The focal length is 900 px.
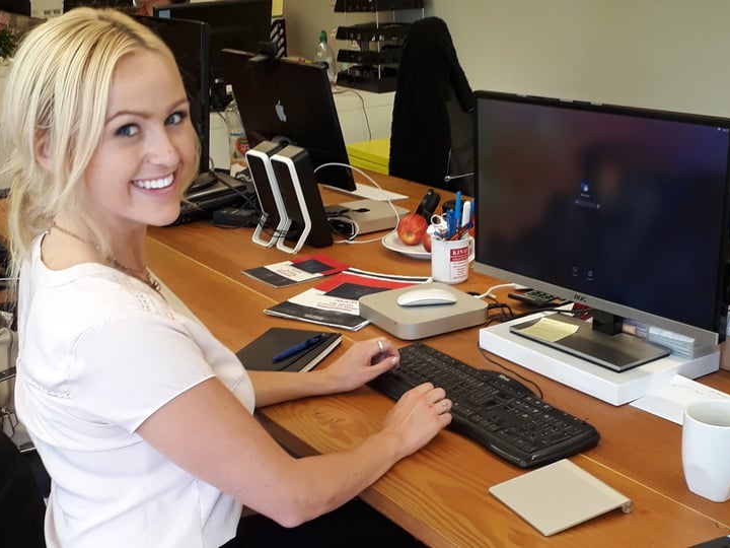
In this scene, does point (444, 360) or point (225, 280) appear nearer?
point (444, 360)

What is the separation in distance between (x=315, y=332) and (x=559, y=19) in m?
2.63

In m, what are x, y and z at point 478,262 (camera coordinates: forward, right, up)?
(1.73, 0.22, 0.02)

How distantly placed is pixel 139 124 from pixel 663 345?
36.2 inches

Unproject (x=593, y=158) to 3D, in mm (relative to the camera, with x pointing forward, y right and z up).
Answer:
(1441, 369, 186)

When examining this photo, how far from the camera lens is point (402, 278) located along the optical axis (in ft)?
6.79

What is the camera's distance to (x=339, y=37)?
15.0 ft

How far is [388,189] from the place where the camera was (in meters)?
2.95

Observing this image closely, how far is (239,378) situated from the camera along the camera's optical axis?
4.49 ft

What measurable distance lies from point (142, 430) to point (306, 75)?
1.48m

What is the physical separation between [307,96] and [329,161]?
0.67 ft

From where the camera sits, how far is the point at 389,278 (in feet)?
6.80

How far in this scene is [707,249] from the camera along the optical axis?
1.33 m

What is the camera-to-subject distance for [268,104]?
105 inches

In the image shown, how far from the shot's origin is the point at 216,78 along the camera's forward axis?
346cm

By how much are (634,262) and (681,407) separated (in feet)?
0.78

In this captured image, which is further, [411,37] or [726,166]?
[411,37]

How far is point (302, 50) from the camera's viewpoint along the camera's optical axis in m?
5.60

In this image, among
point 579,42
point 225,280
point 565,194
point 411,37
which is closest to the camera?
point 565,194

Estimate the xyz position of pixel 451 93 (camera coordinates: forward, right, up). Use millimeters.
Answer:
(3344, 323, 670)

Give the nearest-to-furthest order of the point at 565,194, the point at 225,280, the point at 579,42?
the point at 565,194
the point at 225,280
the point at 579,42

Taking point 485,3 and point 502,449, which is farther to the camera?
point 485,3

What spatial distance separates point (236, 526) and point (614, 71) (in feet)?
9.66
